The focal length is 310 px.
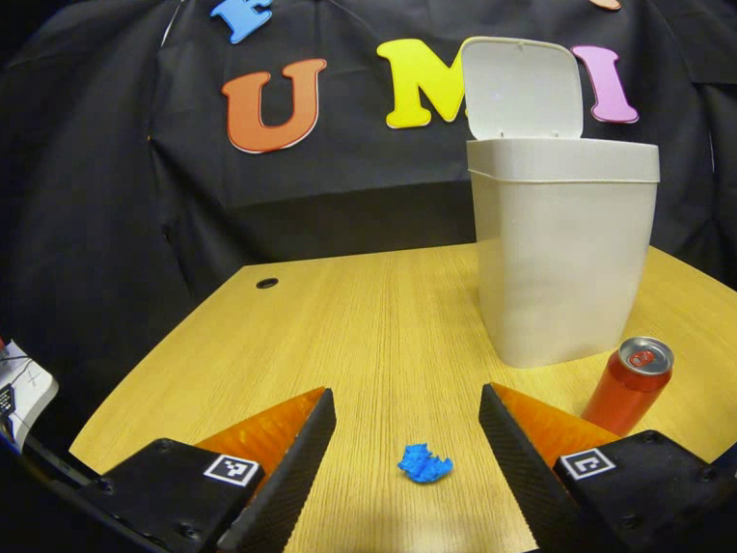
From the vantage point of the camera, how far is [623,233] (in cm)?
21.2

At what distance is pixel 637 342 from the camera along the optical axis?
0.512 feet

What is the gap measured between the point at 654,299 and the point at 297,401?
0.528 meters

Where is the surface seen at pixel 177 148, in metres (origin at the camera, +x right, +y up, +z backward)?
(-0.607, 0.430, -0.739)

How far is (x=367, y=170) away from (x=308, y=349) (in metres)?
0.504

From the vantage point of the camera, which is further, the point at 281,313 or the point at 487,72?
the point at 281,313

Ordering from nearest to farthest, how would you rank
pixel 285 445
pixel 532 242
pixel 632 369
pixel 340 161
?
pixel 285 445 < pixel 632 369 < pixel 532 242 < pixel 340 161

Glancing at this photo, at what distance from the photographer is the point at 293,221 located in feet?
2.554

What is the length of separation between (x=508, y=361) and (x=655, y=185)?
0.264 m

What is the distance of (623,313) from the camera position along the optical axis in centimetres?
25.3

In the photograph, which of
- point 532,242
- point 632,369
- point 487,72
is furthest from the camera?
point 487,72

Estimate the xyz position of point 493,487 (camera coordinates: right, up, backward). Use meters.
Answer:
(0.087, -0.186, -0.168)

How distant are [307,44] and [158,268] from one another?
2.793ft

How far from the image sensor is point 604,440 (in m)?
0.071

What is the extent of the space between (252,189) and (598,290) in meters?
0.803

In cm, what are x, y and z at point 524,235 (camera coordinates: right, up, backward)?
(13.1, 3.9, -23.4)

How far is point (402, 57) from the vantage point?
0.582 m

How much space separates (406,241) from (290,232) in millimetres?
306

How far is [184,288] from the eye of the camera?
0.892 m

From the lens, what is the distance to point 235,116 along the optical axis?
0.700 m

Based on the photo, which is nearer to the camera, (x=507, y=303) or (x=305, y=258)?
(x=507, y=303)

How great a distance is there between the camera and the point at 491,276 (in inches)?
12.44

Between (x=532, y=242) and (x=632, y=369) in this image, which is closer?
(x=632, y=369)
